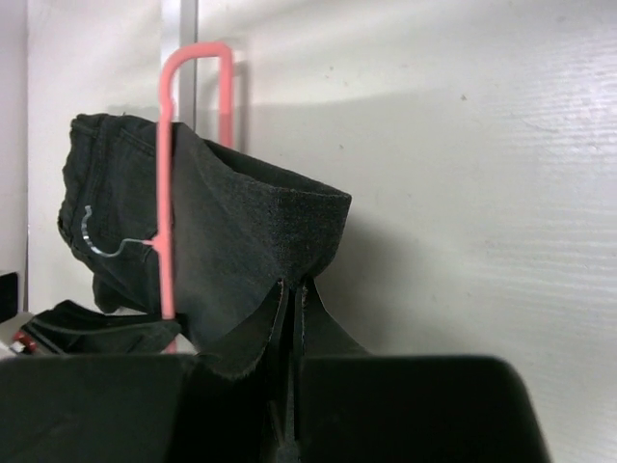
Can you measure the spot at pixel 263,352 to the spot at pixel 338,225, in inches? Reply in plain English. -> Straight-line distance, the spot at pixel 263,352 to the spot at pixel 338,225: 3.2 inches.
Of the two, the spot at pixel 368,48 and the spot at pixel 563,360, which one is farther back? Use a full sentence. -> Of the spot at pixel 368,48 and the spot at pixel 563,360, the more remote from the camera is the spot at pixel 368,48.
Camera-to-spot at pixel 147,62 range, in inches? Use a full sentence. -> The spot at pixel 147,62 lies at roughly 16.4 inches from the camera.
Find the depth of the spot at pixel 263,352. Use inches. Use a full sentence. -> The z-distance from the camera to the spot at pixel 263,352 is 3.0 inches.
